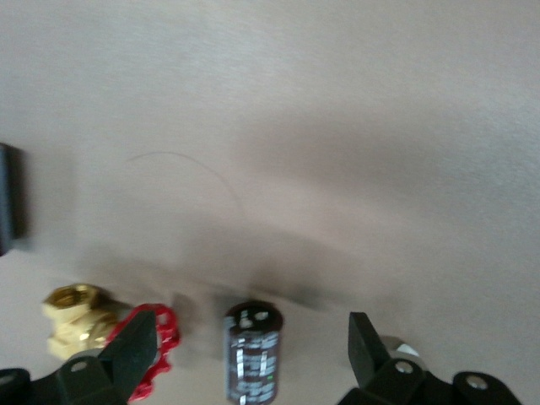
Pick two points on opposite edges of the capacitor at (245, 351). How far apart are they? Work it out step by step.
Actual size ≈ 2.6 cm
Endpoints: (224, 351), (278, 353)
Size in pixels = √((278 - 224)² + (353 - 351)²) = 54 px
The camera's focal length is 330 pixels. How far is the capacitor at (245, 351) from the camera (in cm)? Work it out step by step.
Distance from the camera = focal length × actual size / size in pixels = 330 × 2.6 / 54 = 15.9 cm
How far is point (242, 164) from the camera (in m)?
0.157
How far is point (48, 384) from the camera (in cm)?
10.2
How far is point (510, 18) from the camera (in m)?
0.123
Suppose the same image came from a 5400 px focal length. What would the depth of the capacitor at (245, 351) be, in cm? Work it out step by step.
Distance from the camera = focal length × actual size / size in pixels = 5400 × 2.6 / 54 = 260.0 cm
